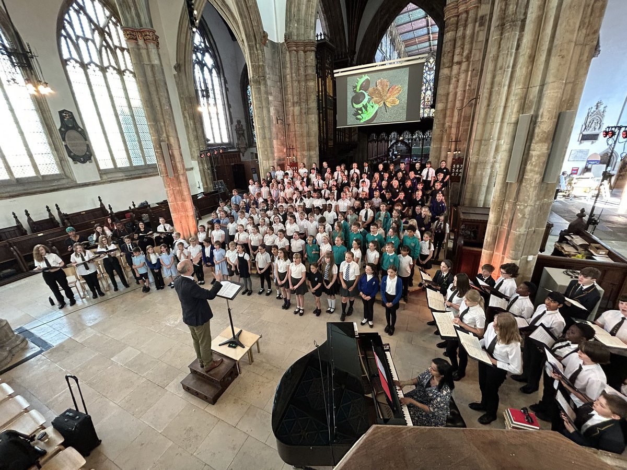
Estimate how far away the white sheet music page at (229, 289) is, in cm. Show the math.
Edges: (220, 282), (241, 288)
Real size ≈ 31.0 cm
Size in the image = √((241 - 220)² + (288 - 282)²) = 22 px
Focal length ≈ 270 px
Depth = focal length · real size / size in the image = 270 · 31.0 / 22 = 380.5 cm
